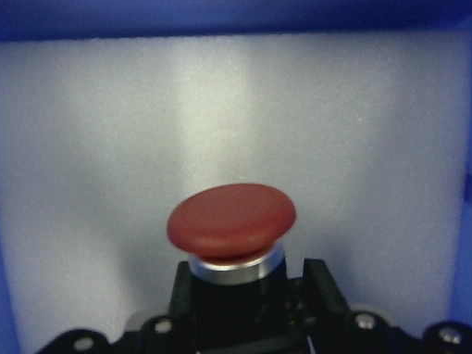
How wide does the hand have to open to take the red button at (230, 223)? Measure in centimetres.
Approximately 4.0cm.
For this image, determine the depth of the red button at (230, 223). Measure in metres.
Approximately 0.130m.
